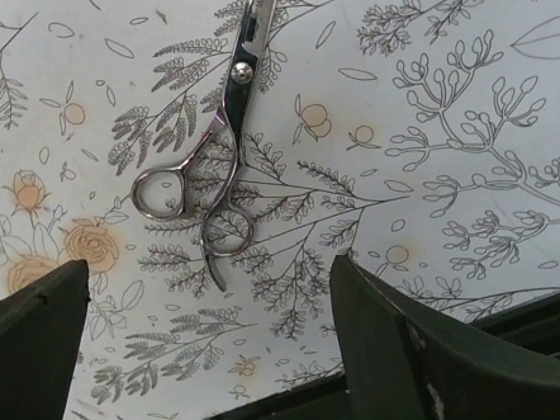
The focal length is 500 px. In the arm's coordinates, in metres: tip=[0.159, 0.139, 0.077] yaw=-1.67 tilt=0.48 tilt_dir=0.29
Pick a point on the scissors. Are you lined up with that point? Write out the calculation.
Scissors: pixel (260, 4)
Where the gripper would land: (243, 188)
Offset right in the picture ~ 0.005 m
Offset up in the picture ~ 0.072 m
Picture right, in the arm's axes = (cos(yaw), sin(yaw)) = (cos(-1.67), sin(-1.67)) = (-0.099, -0.995)
Picture up, in the arm's axes = (-sin(yaw), cos(yaw)) = (0.995, -0.099)
Move = offset right * picture right + offset up * picture up = 0.005 * (-0.099, -0.995) + 0.072 * (0.995, -0.099) = (0.071, -0.012) m
Target = tip + move = (0.159, 0.139) + (0.071, -0.012) = (0.230, 0.127) m
Length of the move = sqrt(0.071**2 + (-0.012)**2) = 0.072 m
Lined up (within 0.02 m)? 0.072 >= 0.02, so no
